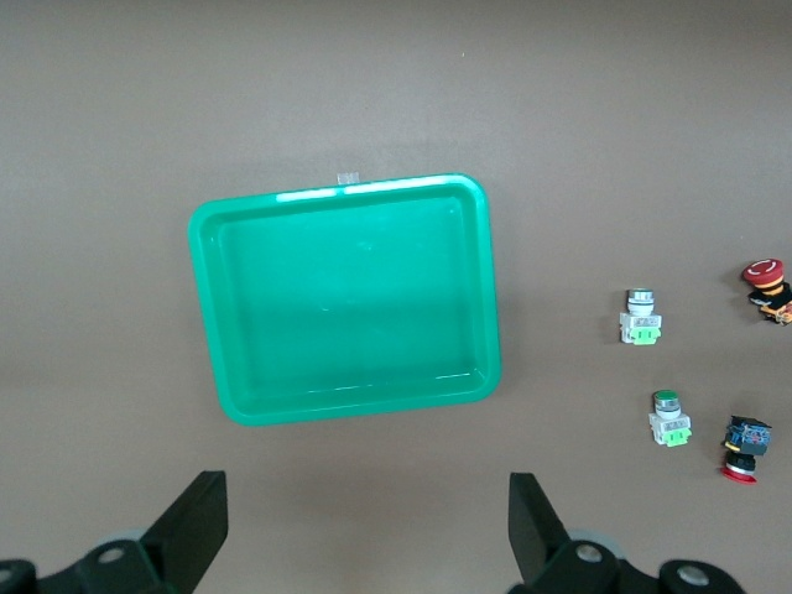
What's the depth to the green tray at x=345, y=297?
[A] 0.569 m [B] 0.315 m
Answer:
[A]
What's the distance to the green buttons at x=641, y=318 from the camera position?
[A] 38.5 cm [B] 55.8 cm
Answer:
[B]
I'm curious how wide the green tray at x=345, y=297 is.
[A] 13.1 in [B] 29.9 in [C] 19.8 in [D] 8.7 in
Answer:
[A]
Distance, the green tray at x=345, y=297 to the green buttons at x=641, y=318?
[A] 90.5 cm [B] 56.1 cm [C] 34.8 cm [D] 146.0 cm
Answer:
[C]
